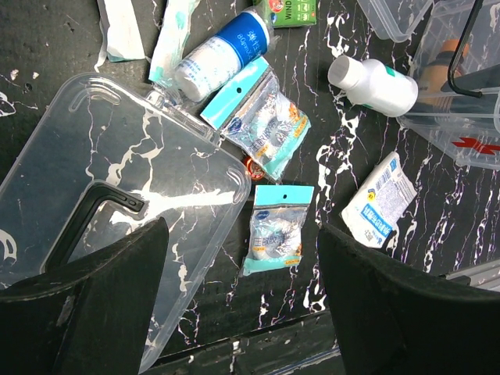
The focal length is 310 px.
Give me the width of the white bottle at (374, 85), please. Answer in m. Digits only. 0.044
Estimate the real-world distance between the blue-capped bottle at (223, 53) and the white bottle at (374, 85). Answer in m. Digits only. 0.161
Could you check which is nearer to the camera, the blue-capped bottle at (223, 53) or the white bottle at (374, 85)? blue-capped bottle
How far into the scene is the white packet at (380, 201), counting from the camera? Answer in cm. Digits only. 38.1
